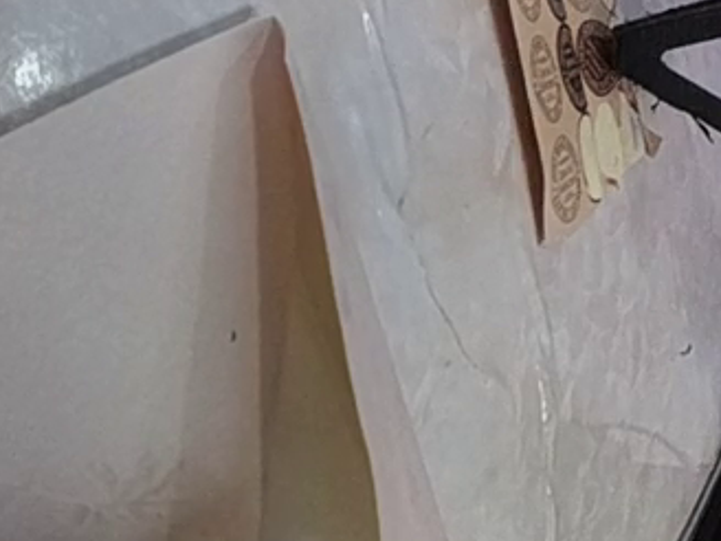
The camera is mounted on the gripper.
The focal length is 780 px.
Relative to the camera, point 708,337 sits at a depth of 41.2cm.
